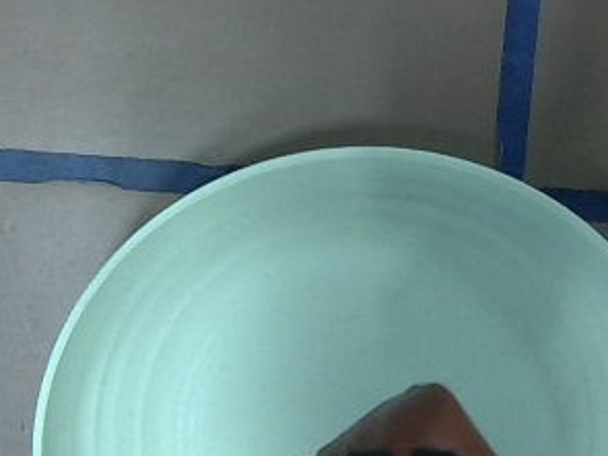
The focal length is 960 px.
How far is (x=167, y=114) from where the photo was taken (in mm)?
291

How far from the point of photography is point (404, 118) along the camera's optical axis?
0.289 metres

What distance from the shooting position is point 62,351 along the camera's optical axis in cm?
27.9

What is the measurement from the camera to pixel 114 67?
11.36 inches

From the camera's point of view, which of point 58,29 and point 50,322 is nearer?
point 58,29

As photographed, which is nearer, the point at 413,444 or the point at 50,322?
the point at 413,444

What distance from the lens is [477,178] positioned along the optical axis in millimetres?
265

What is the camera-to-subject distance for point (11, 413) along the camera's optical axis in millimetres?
317

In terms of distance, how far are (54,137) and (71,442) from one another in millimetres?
93

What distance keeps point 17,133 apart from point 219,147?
0.062 metres

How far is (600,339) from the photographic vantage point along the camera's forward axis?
0.288 m

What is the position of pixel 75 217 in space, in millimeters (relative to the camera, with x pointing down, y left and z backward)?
(-3, 71, -300)

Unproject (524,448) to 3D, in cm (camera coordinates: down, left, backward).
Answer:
(7.0, -7.0, -30.6)

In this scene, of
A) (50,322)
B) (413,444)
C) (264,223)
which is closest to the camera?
(413,444)

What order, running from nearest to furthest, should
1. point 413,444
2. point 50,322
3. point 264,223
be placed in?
point 413,444 < point 264,223 < point 50,322

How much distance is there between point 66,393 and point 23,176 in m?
0.067

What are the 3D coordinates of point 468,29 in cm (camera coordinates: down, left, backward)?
(-5.9, -4.9, -28.2)

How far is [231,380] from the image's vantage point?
11.95 inches

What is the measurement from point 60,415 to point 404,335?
107 mm

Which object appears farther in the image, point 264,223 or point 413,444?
point 264,223

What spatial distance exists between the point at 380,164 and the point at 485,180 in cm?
3.0

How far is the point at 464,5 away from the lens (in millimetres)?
280

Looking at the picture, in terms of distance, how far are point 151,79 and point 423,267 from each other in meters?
0.101
